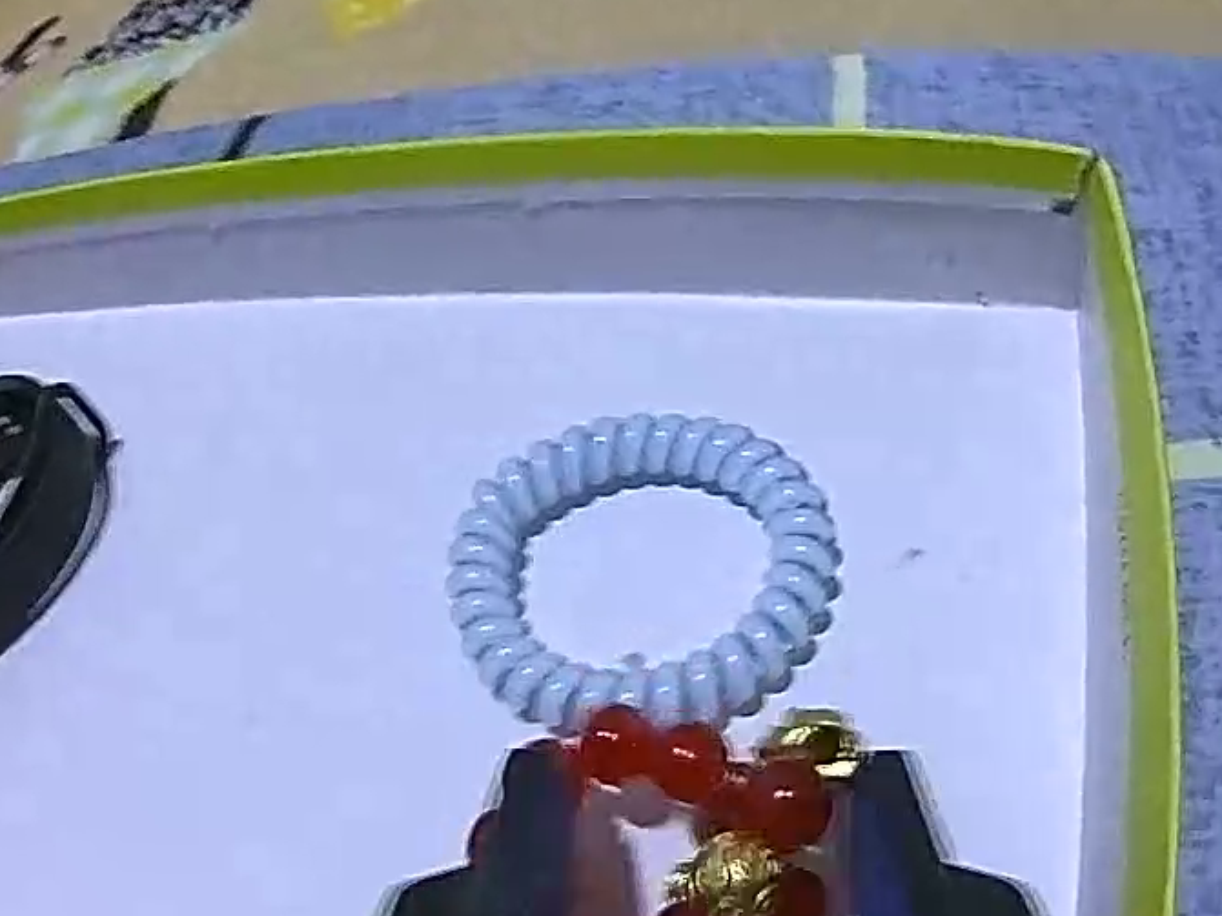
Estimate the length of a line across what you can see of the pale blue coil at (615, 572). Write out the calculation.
Real span: about 5.6 cm
Edge pixels: (446, 585), (838, 556)
Apparent span = sqrt((838 - 446)^2 + (585 - 556)^2) = 393 px
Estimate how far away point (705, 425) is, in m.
0.169
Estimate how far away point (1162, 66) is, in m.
0.226
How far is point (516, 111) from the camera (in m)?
0.245
